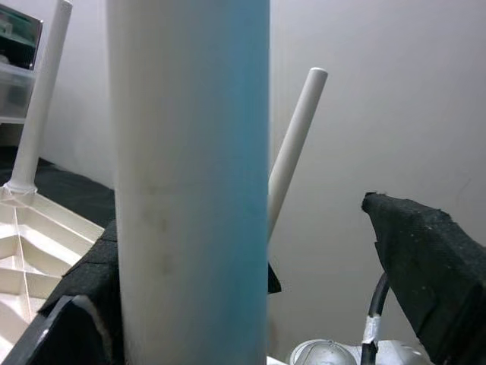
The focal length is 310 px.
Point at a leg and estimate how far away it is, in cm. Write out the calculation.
Location: (190, 190)
Endpoints: (115, 182), (266, 182)
Size in the image = 266 - 115 = 151 px
True size ≈ 3.1 cm
Depth = focal length × true size / size in the image = 310 × 3.1 / 151 = 6.4 cm
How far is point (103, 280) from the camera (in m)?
0.061
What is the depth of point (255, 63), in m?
0.061
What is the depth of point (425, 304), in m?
0.070
